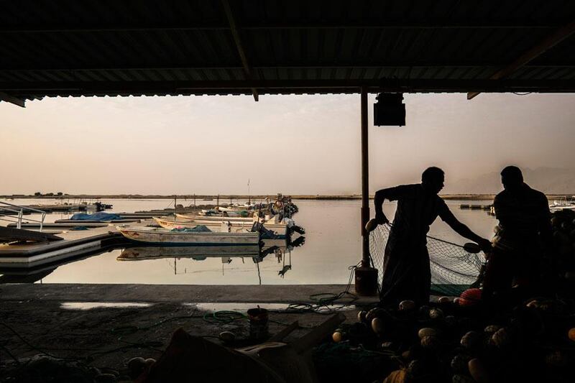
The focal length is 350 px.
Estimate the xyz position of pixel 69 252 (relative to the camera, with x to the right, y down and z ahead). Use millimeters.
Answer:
(-11282, 3160, 18172)

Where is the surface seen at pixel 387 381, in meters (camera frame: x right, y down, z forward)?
(0.70, 1.32, 2.44)

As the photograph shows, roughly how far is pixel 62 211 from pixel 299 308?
71.3 metres

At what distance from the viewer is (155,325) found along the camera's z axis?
462 centimetres

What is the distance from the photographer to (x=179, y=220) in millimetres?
29828

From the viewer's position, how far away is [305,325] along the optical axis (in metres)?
4.64

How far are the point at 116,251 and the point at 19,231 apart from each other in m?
9.24

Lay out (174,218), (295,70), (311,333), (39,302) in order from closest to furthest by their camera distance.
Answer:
(311,333) < (39,302) < (295,70) < (174,218)

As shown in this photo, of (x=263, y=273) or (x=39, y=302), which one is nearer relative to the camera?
(x=39, y=302)

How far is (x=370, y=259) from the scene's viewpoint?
6.44 metres

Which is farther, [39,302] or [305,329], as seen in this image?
[39,302]

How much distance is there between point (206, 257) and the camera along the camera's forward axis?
23031 millimetres

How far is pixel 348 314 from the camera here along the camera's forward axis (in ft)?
16.6

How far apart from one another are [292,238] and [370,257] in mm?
29030

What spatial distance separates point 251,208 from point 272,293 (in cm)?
4723

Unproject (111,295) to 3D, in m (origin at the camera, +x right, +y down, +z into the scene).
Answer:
(-3.10, 1.84, 6.19)

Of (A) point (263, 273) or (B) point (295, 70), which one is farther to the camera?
(A) point (263, 273)

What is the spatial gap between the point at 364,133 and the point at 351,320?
337cm

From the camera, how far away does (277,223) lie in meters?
29.6

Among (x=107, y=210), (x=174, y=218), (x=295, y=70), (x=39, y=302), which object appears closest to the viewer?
(x=39, y=302)

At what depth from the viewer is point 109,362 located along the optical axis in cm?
354

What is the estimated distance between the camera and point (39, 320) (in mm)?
4898

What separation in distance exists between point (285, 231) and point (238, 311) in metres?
23.2
